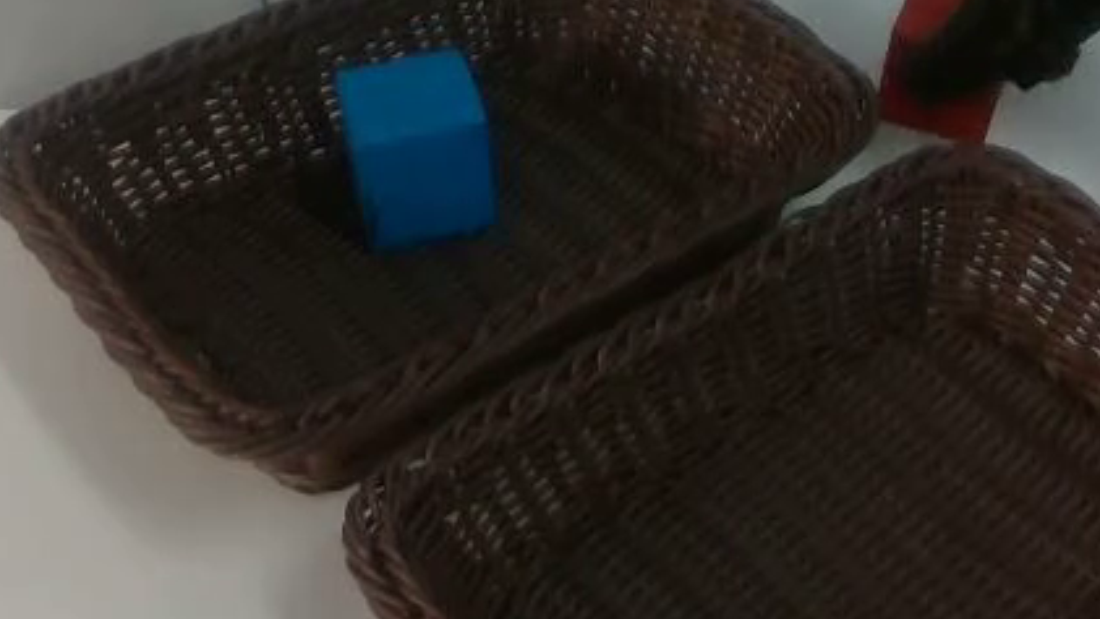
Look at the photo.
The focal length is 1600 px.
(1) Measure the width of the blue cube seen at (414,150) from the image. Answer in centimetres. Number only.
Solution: 5.1
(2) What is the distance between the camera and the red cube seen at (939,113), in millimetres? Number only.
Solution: 674
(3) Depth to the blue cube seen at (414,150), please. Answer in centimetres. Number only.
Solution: 57.6
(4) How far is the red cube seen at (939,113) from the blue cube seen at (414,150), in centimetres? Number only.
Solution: 23.3
